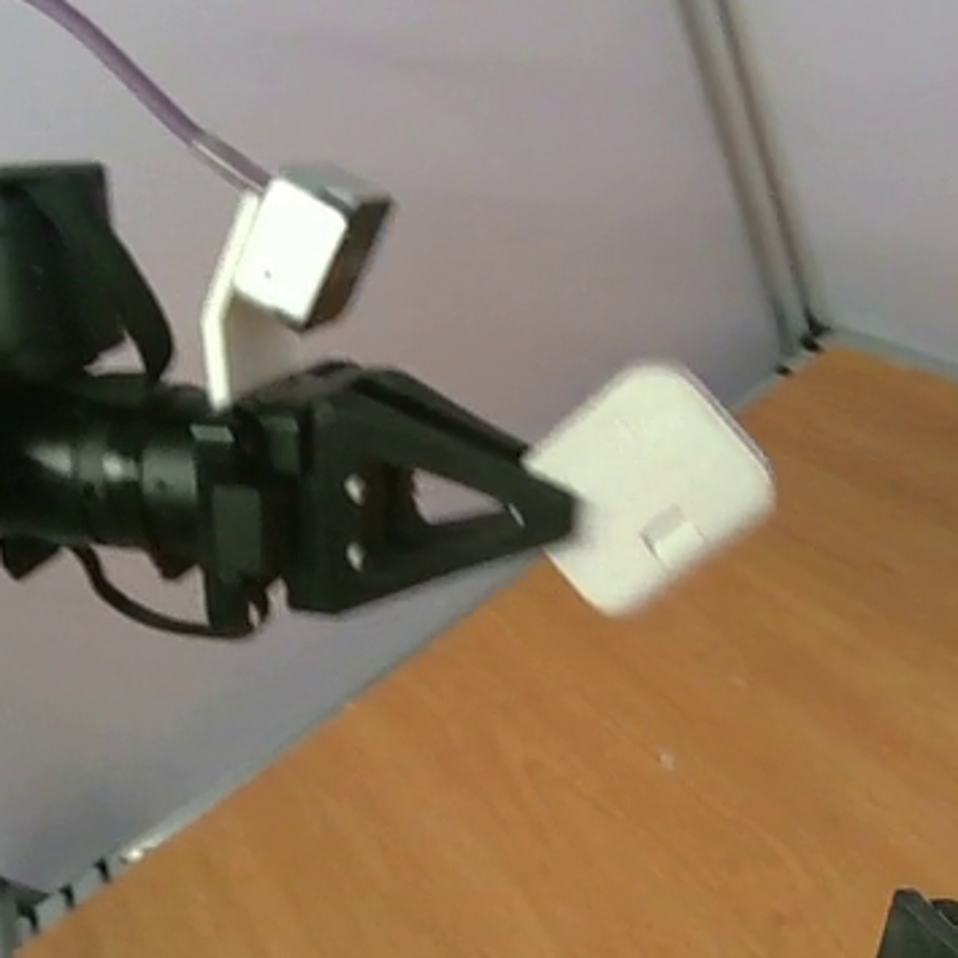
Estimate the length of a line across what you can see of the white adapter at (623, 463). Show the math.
True span ≈ 5.7 cm
Edges: (581, 406), (699, 564)
Span in the image = sqrt((699 - 581)^2 + (564 - 406)^2) = 197 px
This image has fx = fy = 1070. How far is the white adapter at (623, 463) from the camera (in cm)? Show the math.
Distance from the camera = focal length * true span / span in the image = 1070 * 5.7 / 197 = 31.0 cm
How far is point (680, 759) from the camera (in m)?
0.559
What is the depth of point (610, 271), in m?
0.735
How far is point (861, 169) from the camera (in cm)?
65.4
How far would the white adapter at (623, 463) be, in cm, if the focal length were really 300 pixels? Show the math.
Distance from the camera = focal length * true span / span in the image = 300 * 5.7 / 197 = 8.7 cm
